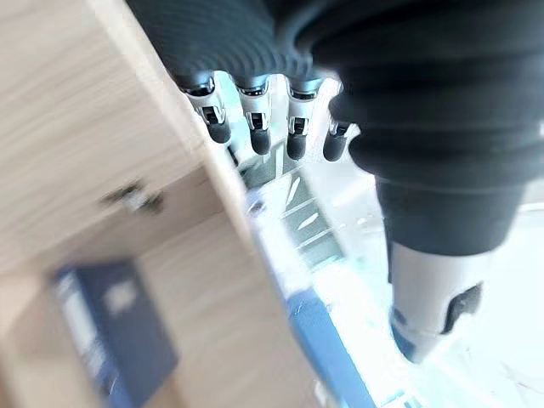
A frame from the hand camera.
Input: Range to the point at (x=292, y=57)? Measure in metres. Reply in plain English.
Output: Looking through the camera, the point at (x=292, y=57) is about 0.074 metres away.
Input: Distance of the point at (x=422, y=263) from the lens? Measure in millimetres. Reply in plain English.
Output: In camera coordinates, the point at (x=422, y=263) has a depth of 76 millimetres.
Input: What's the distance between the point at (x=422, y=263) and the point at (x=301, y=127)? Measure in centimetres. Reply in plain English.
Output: Straight-line distance, the point at (x=422, y=263) to the point at (x=301, y=127): 11.5 centimetres.
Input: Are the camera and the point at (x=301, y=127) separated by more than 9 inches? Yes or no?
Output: No.
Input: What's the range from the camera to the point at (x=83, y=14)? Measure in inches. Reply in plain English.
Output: The depth of the point at (x=83, y=14) is 7.6 inches.
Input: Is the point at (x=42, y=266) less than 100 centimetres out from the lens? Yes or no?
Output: Yes.
